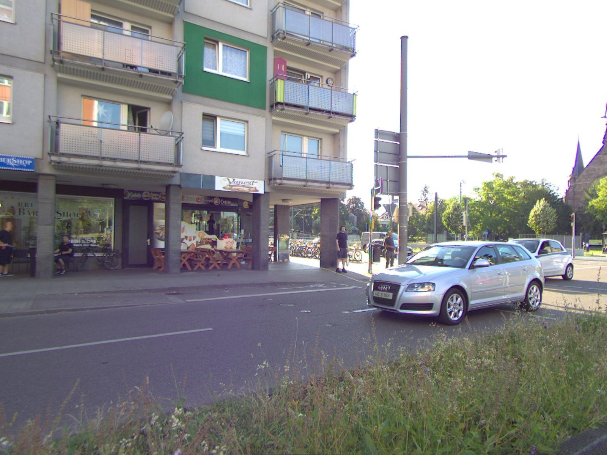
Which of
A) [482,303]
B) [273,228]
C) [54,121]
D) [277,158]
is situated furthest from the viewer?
[273,228]

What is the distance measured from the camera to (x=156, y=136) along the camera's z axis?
11.9 metres

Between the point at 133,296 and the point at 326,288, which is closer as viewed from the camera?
the point at 133,296

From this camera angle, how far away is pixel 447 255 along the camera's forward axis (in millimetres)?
8752

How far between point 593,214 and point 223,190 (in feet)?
269

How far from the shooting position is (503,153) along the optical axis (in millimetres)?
23183

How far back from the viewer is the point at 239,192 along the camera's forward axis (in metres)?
16.6

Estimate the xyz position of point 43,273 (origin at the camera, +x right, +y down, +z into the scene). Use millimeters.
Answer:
(-7914, 1363, 11287)

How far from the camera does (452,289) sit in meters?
6.49

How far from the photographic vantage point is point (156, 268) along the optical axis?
46.0 feet

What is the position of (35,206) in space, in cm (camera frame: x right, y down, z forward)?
(-810, -60, 1117)

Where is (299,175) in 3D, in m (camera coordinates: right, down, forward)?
(-0.19, -2.01, 15.07)

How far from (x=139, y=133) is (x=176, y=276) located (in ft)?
14.8

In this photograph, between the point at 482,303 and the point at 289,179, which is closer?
the point at 482,303

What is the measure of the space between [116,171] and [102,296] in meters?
4.97

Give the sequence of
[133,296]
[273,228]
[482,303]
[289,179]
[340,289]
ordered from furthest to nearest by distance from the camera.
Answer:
[273,228] > [289,179] > [340,289] > [133,296] > [482,303]

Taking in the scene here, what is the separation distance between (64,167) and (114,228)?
150 inches

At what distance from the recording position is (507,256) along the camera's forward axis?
25.0 feet

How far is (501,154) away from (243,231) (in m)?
16.4

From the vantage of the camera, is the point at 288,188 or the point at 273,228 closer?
the point at 288,188

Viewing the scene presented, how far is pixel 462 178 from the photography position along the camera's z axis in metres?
71.2

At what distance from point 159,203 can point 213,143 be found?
369cm

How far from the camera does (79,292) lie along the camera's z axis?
9087 mm
